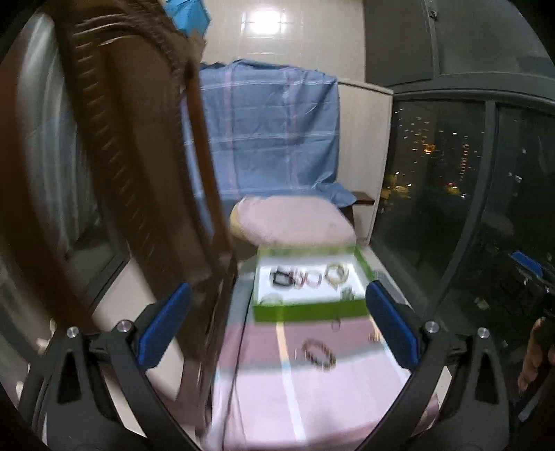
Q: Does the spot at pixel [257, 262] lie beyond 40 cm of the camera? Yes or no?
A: Yes
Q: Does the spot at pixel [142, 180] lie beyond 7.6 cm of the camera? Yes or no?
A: Yes
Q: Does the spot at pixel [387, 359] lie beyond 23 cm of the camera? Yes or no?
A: Yes
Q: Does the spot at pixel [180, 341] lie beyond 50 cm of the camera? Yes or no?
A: No
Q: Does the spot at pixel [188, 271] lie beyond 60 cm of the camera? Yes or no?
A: No
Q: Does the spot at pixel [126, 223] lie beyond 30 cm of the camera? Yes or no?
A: No
